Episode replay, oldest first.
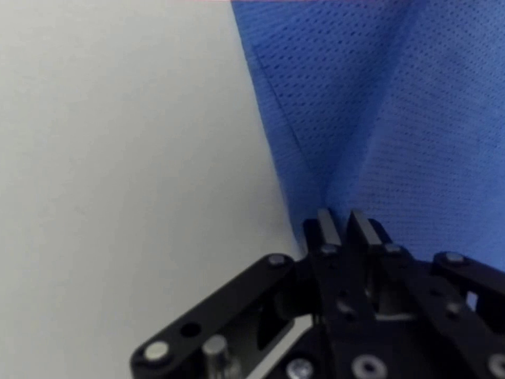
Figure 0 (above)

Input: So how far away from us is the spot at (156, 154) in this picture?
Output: 12.5 cm
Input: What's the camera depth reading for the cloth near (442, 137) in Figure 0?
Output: 18.0 cm
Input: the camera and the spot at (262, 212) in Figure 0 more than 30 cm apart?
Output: nope
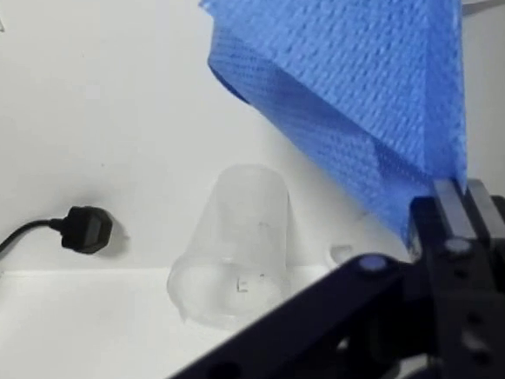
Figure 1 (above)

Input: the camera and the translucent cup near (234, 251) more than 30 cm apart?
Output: yep
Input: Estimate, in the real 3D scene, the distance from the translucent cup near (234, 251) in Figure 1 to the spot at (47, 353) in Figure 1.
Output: 27.8 cm
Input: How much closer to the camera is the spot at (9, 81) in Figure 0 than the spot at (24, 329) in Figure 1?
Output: 58.6 cm
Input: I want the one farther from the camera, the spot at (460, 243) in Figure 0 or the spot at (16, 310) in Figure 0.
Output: the spot at (460, 243) in Figure 0
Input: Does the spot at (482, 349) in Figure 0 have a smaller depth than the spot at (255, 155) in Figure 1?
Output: yep
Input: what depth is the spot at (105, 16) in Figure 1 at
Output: 49.2 cm
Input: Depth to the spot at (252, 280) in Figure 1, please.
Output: 57.3 cm
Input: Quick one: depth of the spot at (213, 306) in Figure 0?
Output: 10.0 cm
